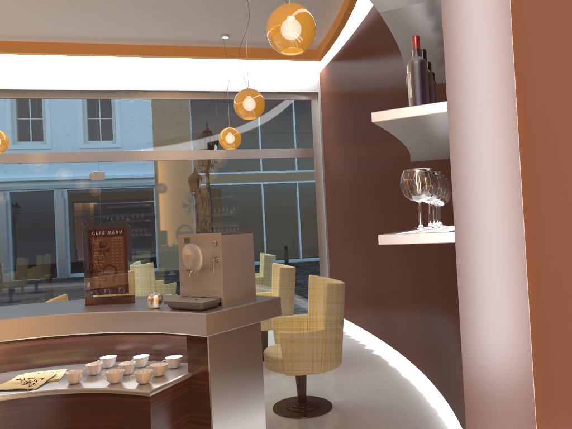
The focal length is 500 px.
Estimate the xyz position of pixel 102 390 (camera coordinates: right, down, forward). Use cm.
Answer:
(-76, 73, 206)

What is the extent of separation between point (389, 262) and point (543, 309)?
3.44m

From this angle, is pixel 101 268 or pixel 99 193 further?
pixel 99 193

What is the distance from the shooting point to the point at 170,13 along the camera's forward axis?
5772 mm

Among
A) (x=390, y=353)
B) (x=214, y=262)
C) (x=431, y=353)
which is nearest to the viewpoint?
(x=214, y=262)

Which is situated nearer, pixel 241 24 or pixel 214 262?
pixel 214 262

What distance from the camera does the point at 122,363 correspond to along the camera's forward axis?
2272mm

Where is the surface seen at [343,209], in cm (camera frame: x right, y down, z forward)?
(79, -7, 686)

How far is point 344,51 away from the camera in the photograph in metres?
6.49

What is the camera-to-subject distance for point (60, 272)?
688 cm

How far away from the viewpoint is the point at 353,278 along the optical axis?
6.56 meters

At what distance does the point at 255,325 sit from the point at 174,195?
506 cm

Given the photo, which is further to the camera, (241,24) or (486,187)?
(241,24)

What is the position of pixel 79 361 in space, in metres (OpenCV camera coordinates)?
(-1.03, 0.73, 2.47)

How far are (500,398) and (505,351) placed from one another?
147 millimetres

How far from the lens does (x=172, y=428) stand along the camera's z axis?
212 centimetres

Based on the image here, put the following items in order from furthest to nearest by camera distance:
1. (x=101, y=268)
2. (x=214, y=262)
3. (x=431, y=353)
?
(x=431, y=353) → (x=101, y=268) → (x=214, y=262)

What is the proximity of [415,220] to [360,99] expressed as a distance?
7.20 ft

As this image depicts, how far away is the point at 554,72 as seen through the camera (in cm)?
187

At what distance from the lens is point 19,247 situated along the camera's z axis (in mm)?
6781

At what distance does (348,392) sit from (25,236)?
16.4 ft

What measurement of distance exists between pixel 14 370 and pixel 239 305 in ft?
3.79

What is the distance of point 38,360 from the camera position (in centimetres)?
243
